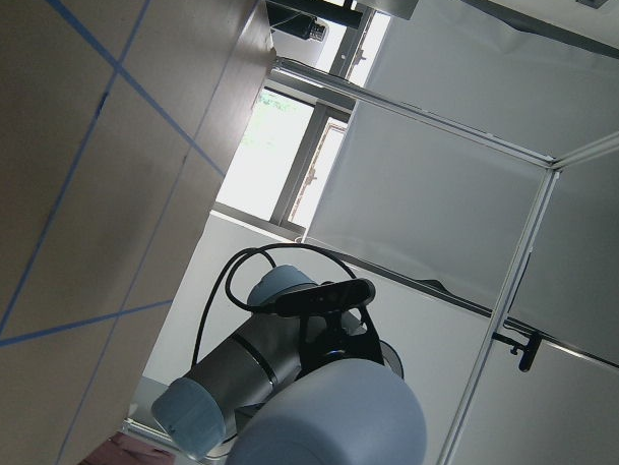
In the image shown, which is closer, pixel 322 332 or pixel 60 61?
pixel 322 332

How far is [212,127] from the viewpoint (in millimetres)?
1103

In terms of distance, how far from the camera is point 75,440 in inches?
39.85

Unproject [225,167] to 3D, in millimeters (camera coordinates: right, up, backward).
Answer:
(-237, 183, -1328)

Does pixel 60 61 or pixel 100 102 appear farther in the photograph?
pixel 100 102

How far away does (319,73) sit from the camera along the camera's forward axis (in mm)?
1387

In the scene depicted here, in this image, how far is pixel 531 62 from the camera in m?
2.722

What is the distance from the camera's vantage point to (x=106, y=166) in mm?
696

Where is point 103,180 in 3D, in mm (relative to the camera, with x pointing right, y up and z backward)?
(-308, 78, -705)

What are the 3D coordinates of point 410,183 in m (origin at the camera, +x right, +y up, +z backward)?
(0.565, 0.274, -2.652)

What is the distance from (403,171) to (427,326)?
863 millimetres

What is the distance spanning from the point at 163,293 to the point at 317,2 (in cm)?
81.7

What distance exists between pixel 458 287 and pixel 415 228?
1.334 ft

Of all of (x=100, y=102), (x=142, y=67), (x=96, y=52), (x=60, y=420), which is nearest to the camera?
(x=96, y=52)

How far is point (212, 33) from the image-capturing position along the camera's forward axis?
0.892 metres

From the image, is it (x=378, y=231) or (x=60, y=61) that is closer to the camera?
(x=60, y=61)

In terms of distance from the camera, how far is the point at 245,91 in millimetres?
1247

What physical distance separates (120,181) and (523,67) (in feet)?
8.668

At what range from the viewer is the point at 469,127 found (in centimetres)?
141.4

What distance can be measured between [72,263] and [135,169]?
0.615ft

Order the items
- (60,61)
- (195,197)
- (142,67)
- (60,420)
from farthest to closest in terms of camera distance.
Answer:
1. (195,197)
2. (60,420)
3. (142,67)
4. (60,61)

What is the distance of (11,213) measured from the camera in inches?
20.99

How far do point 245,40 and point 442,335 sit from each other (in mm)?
1975
